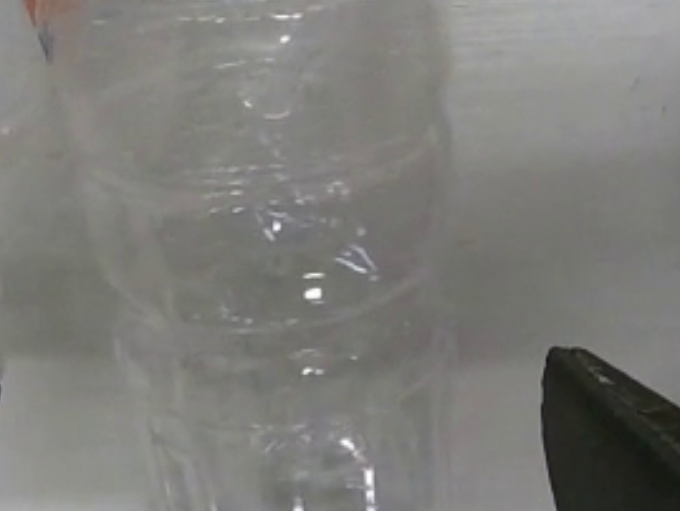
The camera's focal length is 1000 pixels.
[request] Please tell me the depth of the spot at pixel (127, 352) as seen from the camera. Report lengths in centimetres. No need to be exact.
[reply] Approximately 22 centimetres.
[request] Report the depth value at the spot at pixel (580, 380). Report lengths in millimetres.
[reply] 131 millimetres or so.
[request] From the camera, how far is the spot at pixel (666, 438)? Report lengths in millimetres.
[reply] Around 105 millimetres.
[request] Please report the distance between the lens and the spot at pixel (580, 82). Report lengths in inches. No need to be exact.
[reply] 8 inches or so.
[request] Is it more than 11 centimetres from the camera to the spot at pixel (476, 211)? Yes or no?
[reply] yes
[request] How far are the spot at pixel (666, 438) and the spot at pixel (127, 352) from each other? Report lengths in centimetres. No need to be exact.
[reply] Straight line: 14 centimetres.
